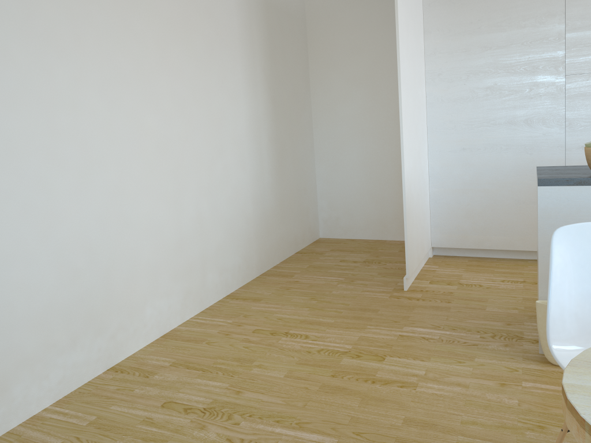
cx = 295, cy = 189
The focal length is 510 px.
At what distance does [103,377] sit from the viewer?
282 centimetres

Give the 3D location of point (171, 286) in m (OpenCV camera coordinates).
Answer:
(-0.84, 0.66, 3.43)

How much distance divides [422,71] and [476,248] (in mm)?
1636

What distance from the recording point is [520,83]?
4.22m

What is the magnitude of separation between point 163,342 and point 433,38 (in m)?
3.29

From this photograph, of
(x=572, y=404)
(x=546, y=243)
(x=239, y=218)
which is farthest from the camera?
(x=239, y=218)

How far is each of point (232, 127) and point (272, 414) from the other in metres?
2.41

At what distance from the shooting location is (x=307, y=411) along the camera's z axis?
2.35 meters

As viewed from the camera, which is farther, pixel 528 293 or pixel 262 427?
pixel 528 293

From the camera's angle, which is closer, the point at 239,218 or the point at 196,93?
the point at 196,93

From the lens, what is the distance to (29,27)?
2.47m

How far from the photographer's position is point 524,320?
10.5ft

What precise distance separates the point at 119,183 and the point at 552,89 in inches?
134

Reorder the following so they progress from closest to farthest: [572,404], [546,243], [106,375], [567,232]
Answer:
[572,404]
[567,232]
[546,243]
[106,375]

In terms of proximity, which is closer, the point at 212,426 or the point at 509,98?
the point at 212,426

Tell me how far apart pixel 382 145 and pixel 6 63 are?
12.4 ft

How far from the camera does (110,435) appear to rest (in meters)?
2.27

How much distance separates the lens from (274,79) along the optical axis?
4.84 meters

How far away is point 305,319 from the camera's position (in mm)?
3455

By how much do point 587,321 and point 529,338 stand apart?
1293mm

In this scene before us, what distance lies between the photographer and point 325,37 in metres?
5.48

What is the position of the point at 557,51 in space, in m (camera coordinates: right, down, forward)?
(2.09, -1.10, 4.08)

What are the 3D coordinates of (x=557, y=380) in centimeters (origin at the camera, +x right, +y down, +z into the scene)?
(126, 93, 246)
